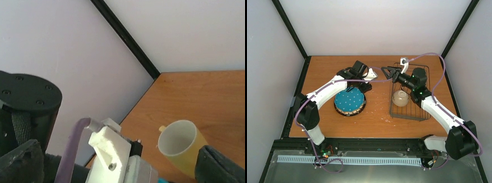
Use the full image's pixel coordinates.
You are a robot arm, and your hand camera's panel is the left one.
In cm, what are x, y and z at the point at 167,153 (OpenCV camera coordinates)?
(8.2, 11.5, 41.4)

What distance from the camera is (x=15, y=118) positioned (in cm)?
16.0

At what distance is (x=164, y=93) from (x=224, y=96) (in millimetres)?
220

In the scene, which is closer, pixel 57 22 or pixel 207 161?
pixel 207 161

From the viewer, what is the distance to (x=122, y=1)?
0.711m

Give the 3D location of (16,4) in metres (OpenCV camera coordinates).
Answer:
(-0.330, -0.274, 0.658)

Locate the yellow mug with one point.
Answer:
(182, 144)

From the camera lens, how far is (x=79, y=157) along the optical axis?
79.2cm

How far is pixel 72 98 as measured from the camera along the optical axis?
0.770 metres

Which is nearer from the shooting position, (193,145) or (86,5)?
(193,145)

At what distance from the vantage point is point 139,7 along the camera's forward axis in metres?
0.679

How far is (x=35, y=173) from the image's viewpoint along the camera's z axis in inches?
3.50

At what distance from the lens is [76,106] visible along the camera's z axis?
2.554 ft

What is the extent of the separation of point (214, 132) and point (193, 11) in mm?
302

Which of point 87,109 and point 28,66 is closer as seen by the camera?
point 28,66

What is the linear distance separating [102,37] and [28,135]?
26.92 inches

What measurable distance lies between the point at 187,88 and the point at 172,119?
12.3cm

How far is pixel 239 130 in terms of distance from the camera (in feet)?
1.514
